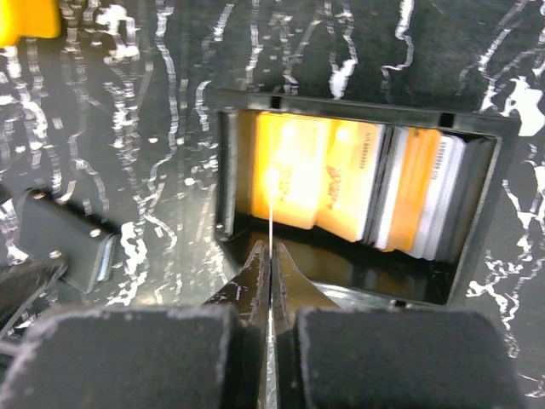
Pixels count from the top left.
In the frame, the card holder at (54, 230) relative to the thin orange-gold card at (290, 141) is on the left.
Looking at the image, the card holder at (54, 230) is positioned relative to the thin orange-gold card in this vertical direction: down.
